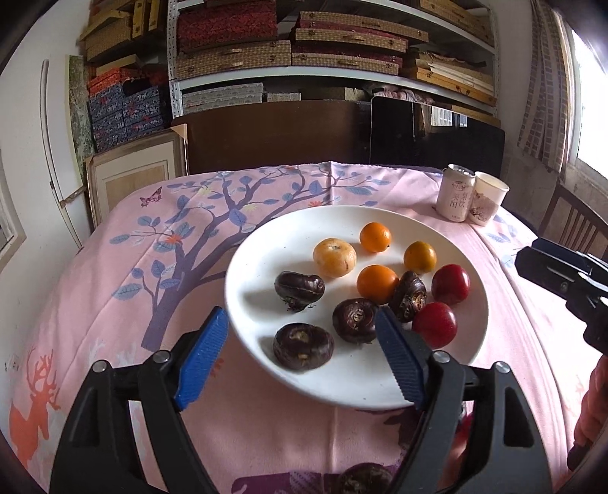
1. If you read the image row by row starting at the bottom edge, which of the small red tomato at (450, 285) or the paper cup comes up first?
(A) the small red tomato (B) the paper cup
(A) the small red tomato
2. After turning this image a quarter turn counterclockwise, is the yellow fruit at (334, 256) above or below the small red tomato at (450, 285)?
(A) below (B) above
(A) below
3. Which side of the paper cup, left or right from the camera's view, can a gripper come in from sideways with no risk of bumping the yellow fruit at (334, 256)?
(A) left (B) right
(B) right
4. With a gradient filter shading the upper part of the frame, which of the small red tomato at (450, 285) or the paper cup receives heavier shading?
(A) the paper cup (B) the small red tomato
(A) the paper cup
5. Suppose a depth sensor read the paper cup as exactly as far away as the small red tomato at (450, 285), and the reading for the small red tomato at (450, 285) was accurate. Was the reading for the paper cup too high or too low?
(A) too low (B) too high
(A) too low
6. Raising the minimum range of a depth filter until one of the paper cup or the small red tomato at (450, 285) is dropped, which goes first?
(A) the small red tomato (B) the paper cup
(A) the small red tomato
